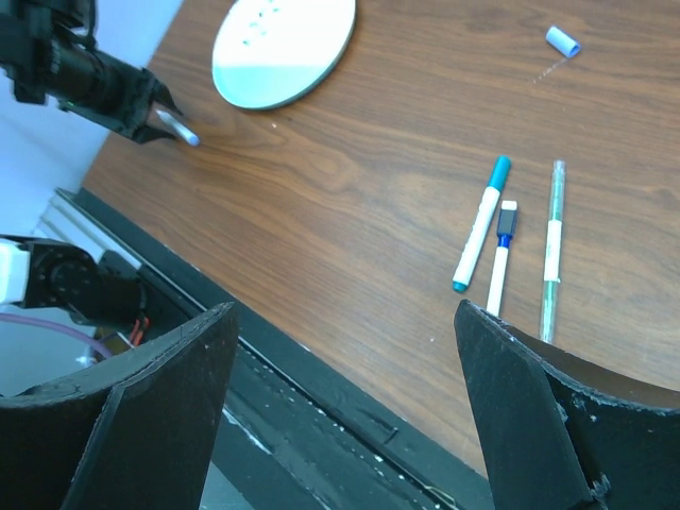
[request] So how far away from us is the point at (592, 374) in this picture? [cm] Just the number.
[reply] 8.2
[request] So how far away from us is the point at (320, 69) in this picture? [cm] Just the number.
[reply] 47.2
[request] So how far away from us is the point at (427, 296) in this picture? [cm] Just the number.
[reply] 36.8
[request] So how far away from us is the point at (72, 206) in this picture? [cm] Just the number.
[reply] 63.6
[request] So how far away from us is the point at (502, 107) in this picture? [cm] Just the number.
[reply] 38.0
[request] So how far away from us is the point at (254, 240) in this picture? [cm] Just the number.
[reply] 46.7
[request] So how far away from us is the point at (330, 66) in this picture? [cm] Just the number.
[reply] 46.9
